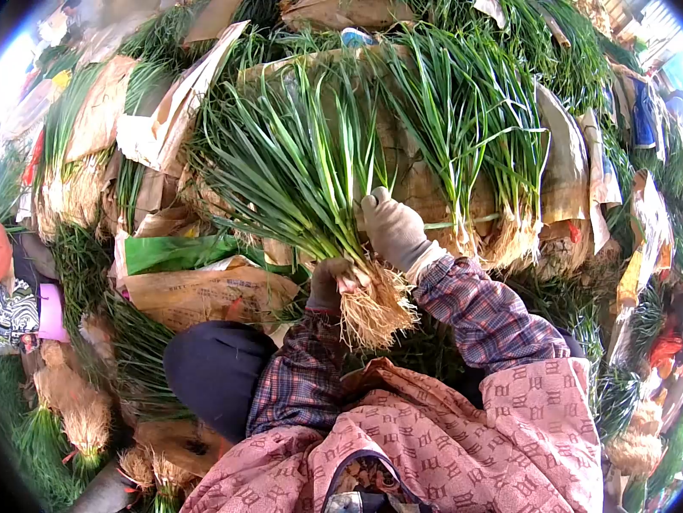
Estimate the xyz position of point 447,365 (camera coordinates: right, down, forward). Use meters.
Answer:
(0.277, 0.288, 0.607)

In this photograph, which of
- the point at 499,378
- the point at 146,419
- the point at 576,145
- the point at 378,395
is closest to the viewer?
the point at 499,378

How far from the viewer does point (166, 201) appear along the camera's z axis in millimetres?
538

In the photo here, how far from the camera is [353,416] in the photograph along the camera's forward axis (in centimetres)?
28.4

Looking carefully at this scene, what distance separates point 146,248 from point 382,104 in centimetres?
60.1

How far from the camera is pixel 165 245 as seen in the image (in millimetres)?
497

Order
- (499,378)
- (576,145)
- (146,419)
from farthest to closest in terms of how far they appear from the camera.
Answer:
(146,419) → (576,145) → (499,378)

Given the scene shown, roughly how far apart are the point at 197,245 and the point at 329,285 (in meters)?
0.35

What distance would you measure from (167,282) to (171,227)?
0.14 m

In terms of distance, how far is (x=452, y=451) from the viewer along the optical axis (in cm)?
17.4

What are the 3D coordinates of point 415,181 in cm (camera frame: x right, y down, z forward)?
(14.1, -14.5, 47.4)

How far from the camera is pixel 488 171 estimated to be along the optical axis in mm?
472

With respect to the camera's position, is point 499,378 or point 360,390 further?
point 360,390

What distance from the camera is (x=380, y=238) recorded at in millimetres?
364

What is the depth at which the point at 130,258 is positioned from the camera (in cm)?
45.4

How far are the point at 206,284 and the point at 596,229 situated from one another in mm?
1022

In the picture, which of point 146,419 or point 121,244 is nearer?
point 121,244

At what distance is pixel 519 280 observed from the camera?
595 mm

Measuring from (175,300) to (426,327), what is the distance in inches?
27.08

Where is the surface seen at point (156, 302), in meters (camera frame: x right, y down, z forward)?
(-0.499, 0.122, 0.569)

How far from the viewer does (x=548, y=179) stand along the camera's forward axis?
18.30 inches

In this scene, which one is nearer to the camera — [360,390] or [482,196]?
[360,390]

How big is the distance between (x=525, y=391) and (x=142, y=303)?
79.6 cm
